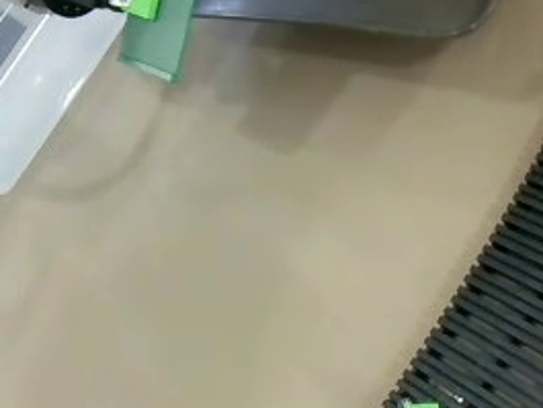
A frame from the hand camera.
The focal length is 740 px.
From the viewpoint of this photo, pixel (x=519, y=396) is 41.1 centimeters away.
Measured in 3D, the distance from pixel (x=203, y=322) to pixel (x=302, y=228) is 11.2 centimeters.
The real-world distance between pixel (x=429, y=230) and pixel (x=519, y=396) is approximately 14.9 centimeters.
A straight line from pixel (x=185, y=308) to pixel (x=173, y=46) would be 21.8 centimeters long.
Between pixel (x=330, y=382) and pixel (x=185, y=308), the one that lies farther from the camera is pixel (x=185, y=308).
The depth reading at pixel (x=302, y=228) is 58.8 centimeters.
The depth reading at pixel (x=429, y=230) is 52.3 centimeters.
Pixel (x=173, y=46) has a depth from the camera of 55.8 centimeters.
